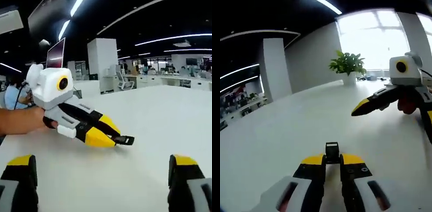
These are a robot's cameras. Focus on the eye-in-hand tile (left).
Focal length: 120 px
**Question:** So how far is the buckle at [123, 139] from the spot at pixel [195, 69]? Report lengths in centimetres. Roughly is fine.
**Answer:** 507cm

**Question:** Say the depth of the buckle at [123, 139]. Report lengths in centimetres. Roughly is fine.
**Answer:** 18cm

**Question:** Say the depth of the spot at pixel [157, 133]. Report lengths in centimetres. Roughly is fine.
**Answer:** 23cm

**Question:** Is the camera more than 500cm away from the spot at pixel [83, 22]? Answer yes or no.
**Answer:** No

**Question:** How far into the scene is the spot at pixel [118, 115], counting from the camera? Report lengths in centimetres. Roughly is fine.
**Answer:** 36cm

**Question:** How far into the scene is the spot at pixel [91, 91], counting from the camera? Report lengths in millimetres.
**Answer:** 2168mm

